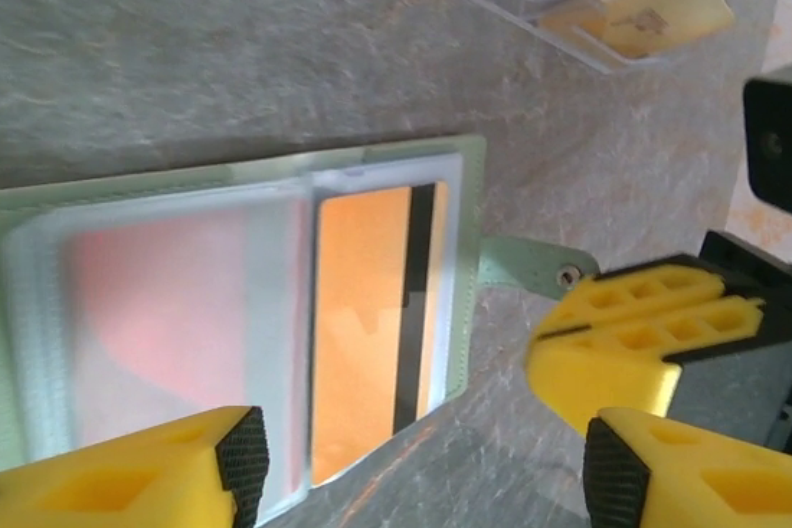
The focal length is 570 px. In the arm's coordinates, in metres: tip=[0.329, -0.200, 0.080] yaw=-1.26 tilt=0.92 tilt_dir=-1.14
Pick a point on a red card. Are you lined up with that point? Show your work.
Red card: pixel (151, 308)
Where the gripper would land if it went straight down: (203, 315)
Gap right in the picture ~ -0.011 m
Gap up in the picture ~ 0.007 m
Picture right, in the arm's axes = (cos(yaw), sin(yaw)) = (cos(-1.26), sin(-1.26)) = (0.306, -0.952)
Picture up, in the arm's axes = (-sin(yaw), cos(yaw)) = (0.952, 0.306)
Move = gap right * picture right + gap up * picture up = -0.011 * (0.306, -0.952) + 0.007 * (0.952, 0.306) = (0.003, 0.013) m
Goal = tip + move = (0.329, -0.200) + (0.003, 0.013) = (0.332, -0.187) m
Distance to move = sqrt(0.003**2 + 0.013**2) = 0.013 m
Lined up (within 0.02 m)? 0.013 < 0.02, so yes
